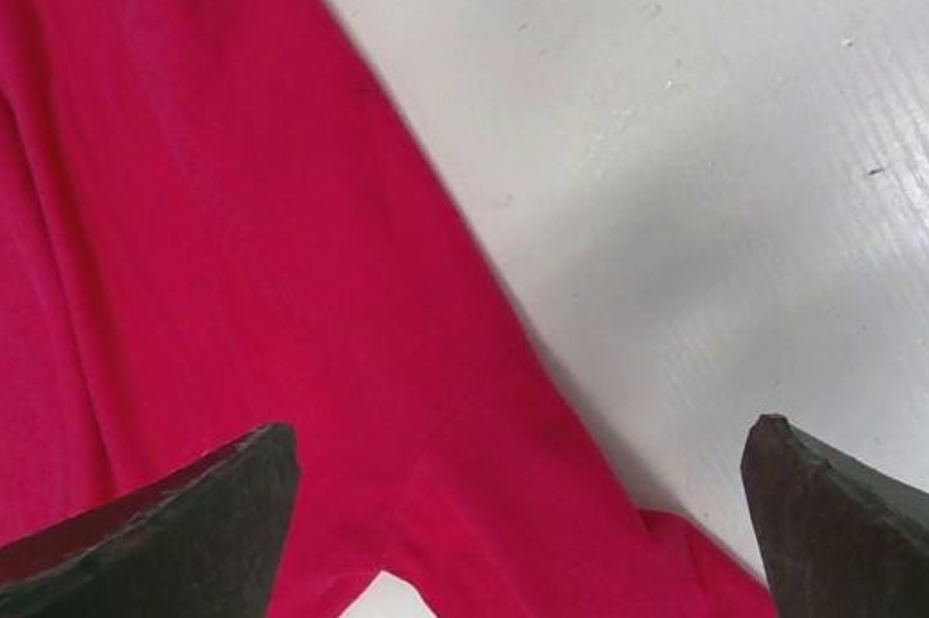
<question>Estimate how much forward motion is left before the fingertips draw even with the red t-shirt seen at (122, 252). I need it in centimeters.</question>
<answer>15.9 cm</answer>
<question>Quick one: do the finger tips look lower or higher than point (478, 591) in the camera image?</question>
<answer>Higher</answer>
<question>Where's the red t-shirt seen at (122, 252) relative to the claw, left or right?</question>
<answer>Left</answer>
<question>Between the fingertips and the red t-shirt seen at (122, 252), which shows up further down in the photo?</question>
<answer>The fingertips</answer>
